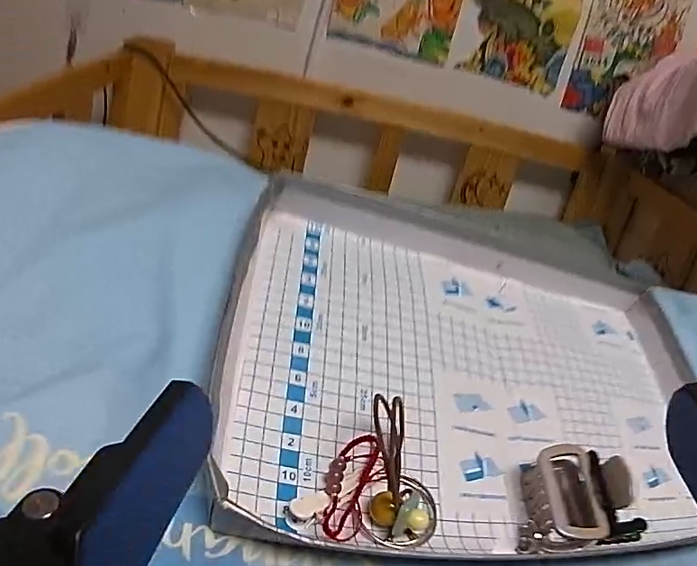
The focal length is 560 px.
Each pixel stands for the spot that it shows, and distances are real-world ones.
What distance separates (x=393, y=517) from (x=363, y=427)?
6.0cm

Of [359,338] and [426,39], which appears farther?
[426,39]

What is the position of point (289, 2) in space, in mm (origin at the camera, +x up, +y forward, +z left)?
(570, 1037, 139)

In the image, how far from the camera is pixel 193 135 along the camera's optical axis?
1.139 metres

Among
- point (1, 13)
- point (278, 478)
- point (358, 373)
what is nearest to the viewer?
point (278, 478)

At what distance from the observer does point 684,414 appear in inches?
3.65

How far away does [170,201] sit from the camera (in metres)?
0.376

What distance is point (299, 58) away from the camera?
109.7cm

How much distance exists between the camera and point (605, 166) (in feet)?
3.747

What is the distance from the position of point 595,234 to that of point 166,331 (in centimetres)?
111.1

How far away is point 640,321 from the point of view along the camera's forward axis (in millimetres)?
460

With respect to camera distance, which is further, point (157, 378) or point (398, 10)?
point (398, 10)

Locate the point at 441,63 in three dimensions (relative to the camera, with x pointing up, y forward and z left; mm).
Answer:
(466, 1102, -190)

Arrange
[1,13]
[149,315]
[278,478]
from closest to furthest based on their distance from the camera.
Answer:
[278,478], [149,315], [1,13]

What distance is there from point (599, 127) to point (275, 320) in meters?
1.109

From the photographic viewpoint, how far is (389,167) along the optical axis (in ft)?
3.858

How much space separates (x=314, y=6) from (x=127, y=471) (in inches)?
44.53

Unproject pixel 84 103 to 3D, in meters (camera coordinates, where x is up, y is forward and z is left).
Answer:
(0.285, 0.829, 0.458)

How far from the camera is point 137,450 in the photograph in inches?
3.43

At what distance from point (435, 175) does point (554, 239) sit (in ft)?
0.978

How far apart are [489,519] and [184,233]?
25.7 cm

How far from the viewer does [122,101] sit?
1024 millimetres

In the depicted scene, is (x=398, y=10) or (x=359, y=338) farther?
(x=398, y=10)
